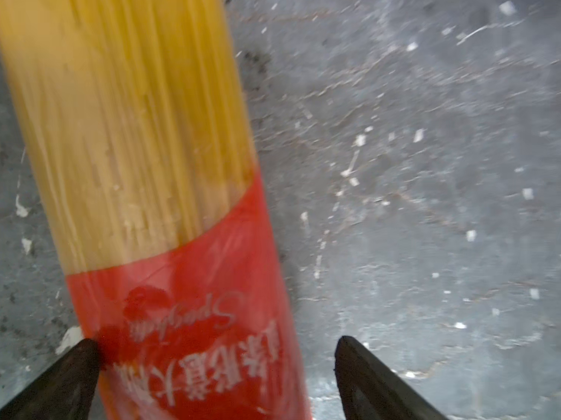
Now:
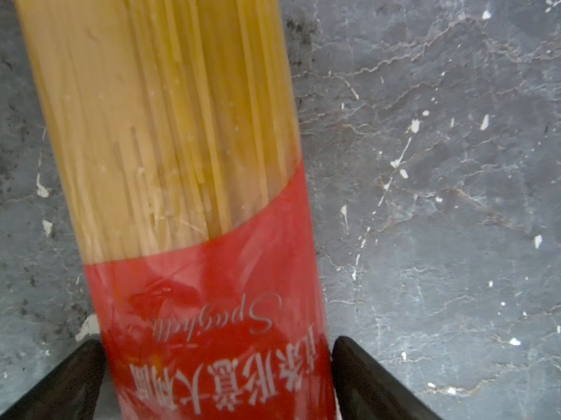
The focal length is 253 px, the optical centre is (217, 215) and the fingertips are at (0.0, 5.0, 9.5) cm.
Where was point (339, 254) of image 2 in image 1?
[302, 256]
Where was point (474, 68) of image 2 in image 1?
[406, 91]
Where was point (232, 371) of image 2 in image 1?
[201, 364]
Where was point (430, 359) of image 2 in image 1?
[389, 347]
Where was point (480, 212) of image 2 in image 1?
[422, 212]
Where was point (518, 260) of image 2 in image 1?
[456, 252]
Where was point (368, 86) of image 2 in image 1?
[318, 107]
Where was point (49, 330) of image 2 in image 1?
[29, 346]
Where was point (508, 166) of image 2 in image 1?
[441, 172]
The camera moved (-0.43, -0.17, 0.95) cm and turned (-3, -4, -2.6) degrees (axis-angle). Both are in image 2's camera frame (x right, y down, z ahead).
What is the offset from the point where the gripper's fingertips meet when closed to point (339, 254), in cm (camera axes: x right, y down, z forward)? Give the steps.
In image 1: (302, 256)
Lens distortion: small
Without the rotation = (302, 256) rotated by (3, 4, 2.6) degrees = (320, 248)
Disparity in x = 320 - 339 = -19 px
Pixels from centre = 320 - 217 = 103 px
Depth = (focal length * move right - pixels from centre * move ahead) / disparity = (253 * (-0.43) - 103 * 0.95) / (-19) = (-108.79 - 97.85) / (-19) = -206.64 / (-19) = 10.9 cm
Right of the camera = (x - centre x) * depth / focal length = (339 - 217) * 10.9 / 253 = 5.3 cm
Down from the camera = (y - centre y) * depth / focal length = (254 - 215) * 10.9 / 253 = 1.7 cm
From the fingertips = (right, down, depth) - fingertips = (5.3, 1.7, 10.9) - (0.0, 5.0, 9.5) = (5.3, -3.3, 1.4) cm
Between the fingers? no
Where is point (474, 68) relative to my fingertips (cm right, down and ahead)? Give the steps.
In image 1: (406, 91)
Lens distortion: small
Without the rotation = (406, 91) rotated by (3, 4, 2.6) degrees = (447, 76)
Disparity in x = 447 - 474 = -27 px
Pixels from centre = 447 - 217 = 230 px
Depth = (focal length * move right - pixels from centre * move ahead) / disparity = (253 * (-0.43) - 230 * 0.95) / (-27) = (-108.79 - 218.5) / (-27) = -327.29 / (-27) = 12.1 cm
Right of the camera: about 12.3 cm
Down from the camera: about -6.6 cm
From the fingertips = (right, down, depth) - fingertips = (12.3, -6.6, 12.1) - (0.0, 5.0, 9.5) = (12.3, -11.6, 2.6) cm
Between the fingers? no
